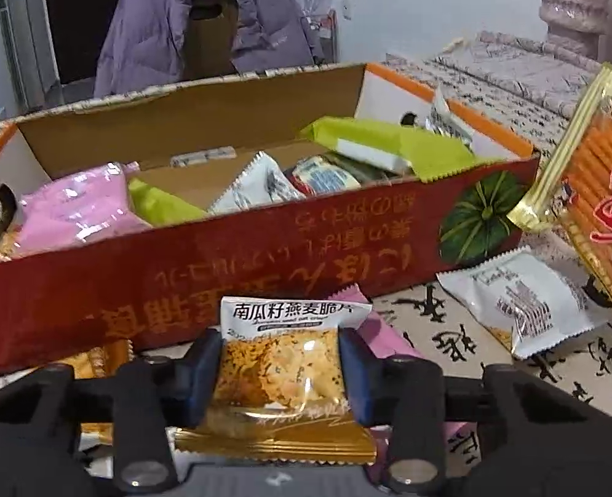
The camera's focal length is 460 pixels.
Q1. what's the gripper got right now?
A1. It has a gold and white snack packet between its two fingers.

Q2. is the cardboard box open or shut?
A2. open at the top

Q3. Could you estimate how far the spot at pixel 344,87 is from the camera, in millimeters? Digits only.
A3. 405

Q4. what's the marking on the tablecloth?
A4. It has black Chinese-style calligraphy characters on a beige background.

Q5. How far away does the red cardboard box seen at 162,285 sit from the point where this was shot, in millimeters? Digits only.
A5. 191

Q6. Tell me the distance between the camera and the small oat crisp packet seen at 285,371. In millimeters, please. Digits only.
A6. 139

